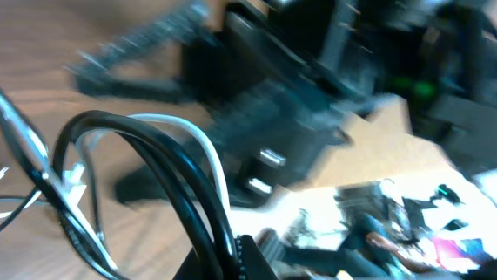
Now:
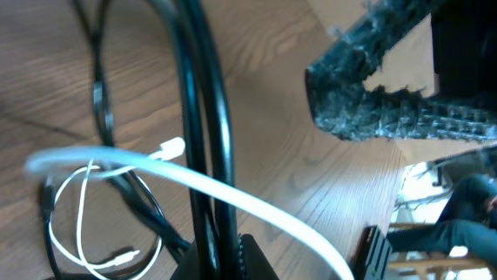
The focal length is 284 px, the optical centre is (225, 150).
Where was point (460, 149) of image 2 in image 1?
[350, 182]
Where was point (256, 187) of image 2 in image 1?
hidden
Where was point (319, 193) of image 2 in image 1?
hidden
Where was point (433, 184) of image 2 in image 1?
[340, 221]
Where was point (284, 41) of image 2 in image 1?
hidden
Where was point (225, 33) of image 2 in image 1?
hidden
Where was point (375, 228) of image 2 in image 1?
[272, 230]
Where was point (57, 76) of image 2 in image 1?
[23, 29]
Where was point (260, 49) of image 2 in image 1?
hidden
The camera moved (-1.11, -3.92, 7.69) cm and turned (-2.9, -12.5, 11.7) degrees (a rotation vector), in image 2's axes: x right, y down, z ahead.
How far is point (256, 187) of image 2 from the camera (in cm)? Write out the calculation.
In image 1: hidden, so can't triangulate
Depth ≈ 42.2 cm
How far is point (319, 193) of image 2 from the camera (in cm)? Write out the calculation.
In image 1: hidden, so can't triangulate
Depth ≈ 51.3 cm
